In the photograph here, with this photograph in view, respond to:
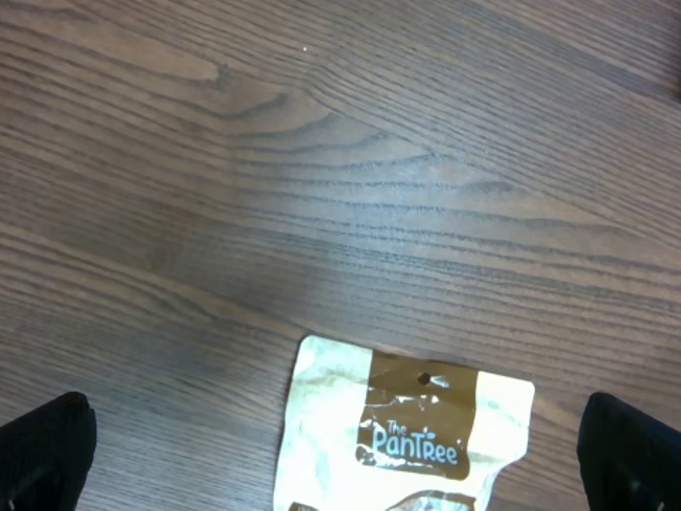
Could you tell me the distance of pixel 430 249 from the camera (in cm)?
28.1

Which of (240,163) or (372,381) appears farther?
(372,381)

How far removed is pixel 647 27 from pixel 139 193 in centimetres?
32.2

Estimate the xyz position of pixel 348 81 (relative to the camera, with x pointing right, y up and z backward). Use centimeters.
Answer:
(0.4, 10.0, -26.5)

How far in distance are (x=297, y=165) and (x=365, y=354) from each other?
0.394 ft

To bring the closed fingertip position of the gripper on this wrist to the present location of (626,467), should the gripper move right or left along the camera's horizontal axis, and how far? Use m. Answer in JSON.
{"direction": "right", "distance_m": 0.050}

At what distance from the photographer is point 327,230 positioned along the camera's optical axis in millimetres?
272

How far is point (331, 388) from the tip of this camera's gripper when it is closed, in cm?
19.1

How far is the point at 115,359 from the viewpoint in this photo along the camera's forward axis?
26.2 cm

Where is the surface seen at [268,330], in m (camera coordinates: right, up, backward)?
(-0.043, -0.044, -0.272)

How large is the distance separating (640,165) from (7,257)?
0.382 metres

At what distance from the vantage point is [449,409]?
0.958 feet

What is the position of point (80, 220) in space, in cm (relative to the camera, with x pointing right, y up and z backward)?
(-14.5, 1.9, -25.2)

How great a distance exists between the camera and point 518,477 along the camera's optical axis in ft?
0.999

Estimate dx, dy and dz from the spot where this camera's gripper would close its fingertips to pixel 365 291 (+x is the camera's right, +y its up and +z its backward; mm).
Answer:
(18, 12, -183)

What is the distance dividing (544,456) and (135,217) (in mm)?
298

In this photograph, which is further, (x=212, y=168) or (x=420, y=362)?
(x=420, y=362)

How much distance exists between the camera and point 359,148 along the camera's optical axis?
27.0 centimetres

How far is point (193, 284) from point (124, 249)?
0.043 meters

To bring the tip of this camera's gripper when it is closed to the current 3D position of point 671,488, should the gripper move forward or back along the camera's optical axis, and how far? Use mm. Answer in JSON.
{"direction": "back", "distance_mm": 28}

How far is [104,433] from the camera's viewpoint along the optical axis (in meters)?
0.265

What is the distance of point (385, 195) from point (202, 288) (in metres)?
0.120

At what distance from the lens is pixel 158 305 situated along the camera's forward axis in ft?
0.860

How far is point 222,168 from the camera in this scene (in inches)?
10.23

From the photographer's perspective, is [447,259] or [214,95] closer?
[214,95]
